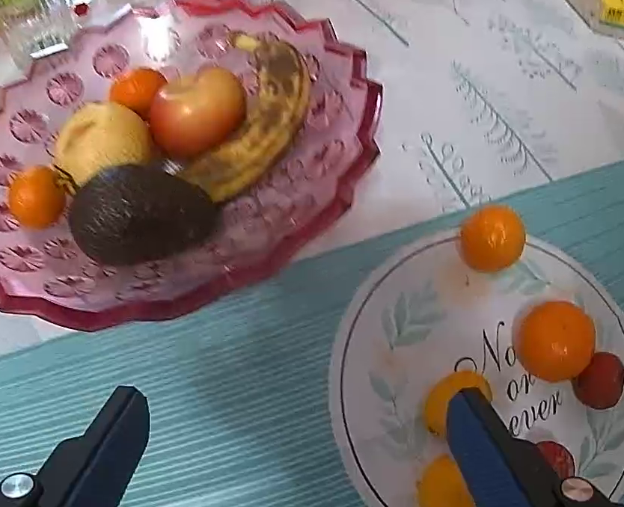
Input: Tell me the distance from the viewpoint to the apple located at (196, 111). Measure in mm.
Output: 266 mm
Input: Tell me the distance from the viewpoint to the largest orange located at (555, 339). Measure in mm.
Output: 213 mm
Input: Tell me the distance from the viewpoint to the yellow sponge pack located at (621, 3). Measure in mm.
Output: 401 mm
Input: Tell me the distance from the viewpoint to the white round mat located at (385, 366). Measure in mm.
Output: 241 mm
Input: Tell me the distance from the viewpoint to the point at (530, 395). Measure in mm.
Output: 231 mm
Input: Tell me the distance from the viewpoint to the point at (185, 253). Measure in mm.
Output: 250 mm
Input: Say the depth of the banana located at (273, 119). Measure in mm.
Output: 266 mm
Input: Work out how far the avocado located at (138, 214) is from the camera's viewpoint. Measure in mm.
Output: 221 mm
